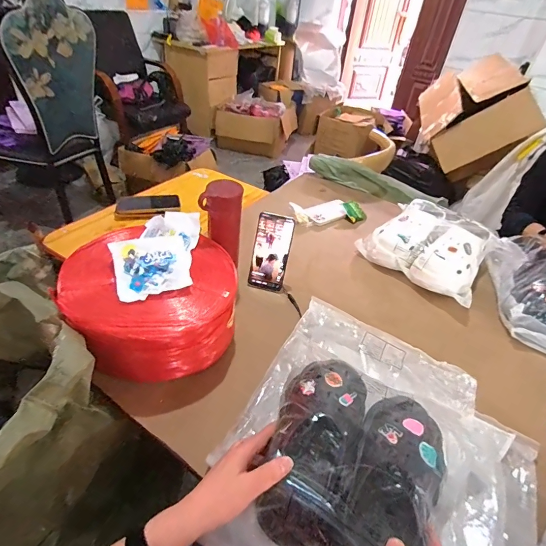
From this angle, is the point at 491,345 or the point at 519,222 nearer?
the point at 491,345

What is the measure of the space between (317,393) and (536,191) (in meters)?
1.102

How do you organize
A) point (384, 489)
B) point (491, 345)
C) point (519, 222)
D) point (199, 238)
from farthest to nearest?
point (519, 222) > point (491, 345) > point (199, 238) > point (384, 489)

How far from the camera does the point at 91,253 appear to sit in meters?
0.585

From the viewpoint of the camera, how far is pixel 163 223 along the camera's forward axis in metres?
0.633

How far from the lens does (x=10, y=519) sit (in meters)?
0.478

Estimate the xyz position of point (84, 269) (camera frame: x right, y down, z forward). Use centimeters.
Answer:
(-30.1, -0.6, 55.0)

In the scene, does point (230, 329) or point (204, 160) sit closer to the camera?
point (230, 329)

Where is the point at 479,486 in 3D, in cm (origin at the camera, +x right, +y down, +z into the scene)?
(28.9, 29.8, 48.1)

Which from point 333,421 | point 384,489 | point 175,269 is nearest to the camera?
point 384,489

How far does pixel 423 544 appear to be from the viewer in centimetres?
35.5

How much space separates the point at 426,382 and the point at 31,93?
1.773 m

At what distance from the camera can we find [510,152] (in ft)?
6.988

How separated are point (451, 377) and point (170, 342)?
486 mm

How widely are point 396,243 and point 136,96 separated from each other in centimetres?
239.2

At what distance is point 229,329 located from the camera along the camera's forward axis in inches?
23.34

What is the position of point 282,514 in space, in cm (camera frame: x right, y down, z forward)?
(1.0, 26.2, 37.3)

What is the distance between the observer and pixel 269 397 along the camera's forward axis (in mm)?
552

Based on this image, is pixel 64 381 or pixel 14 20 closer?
pixel 64 381

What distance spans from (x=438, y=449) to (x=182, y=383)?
0.393 meters

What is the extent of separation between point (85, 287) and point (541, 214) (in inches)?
51.73

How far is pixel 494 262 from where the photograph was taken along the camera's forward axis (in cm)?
92.8

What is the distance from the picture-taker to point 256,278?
2.457ft
